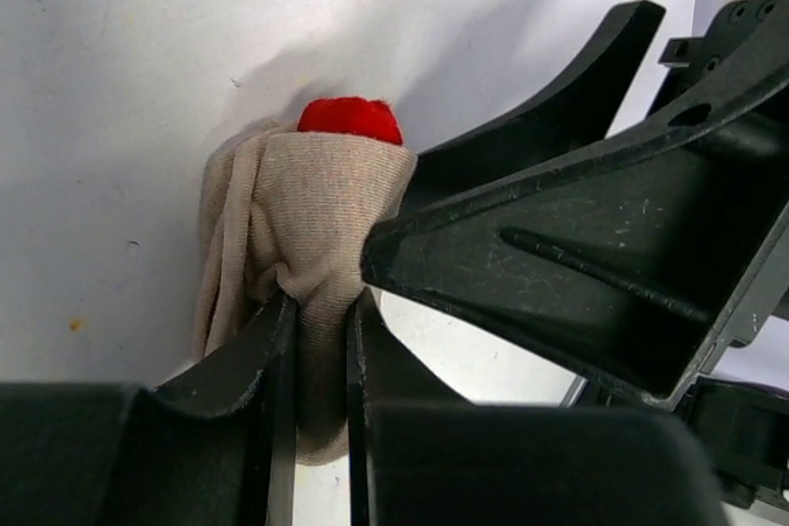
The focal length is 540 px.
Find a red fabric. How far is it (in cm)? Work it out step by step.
Location: (350, 115)
Edge pixels: (303, 111), (396, 123)
Size in pixels = sqrt((396 - 303)**2 + (123 - 111)**2) = 94 px
Actual size ~ 2.6 cm
Depth = focal length * actual size / size in pixels = 540 * 2.6 / 94 = 14.9 cm
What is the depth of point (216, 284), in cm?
14.1
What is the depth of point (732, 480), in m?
0.39
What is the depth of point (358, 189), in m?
0.12
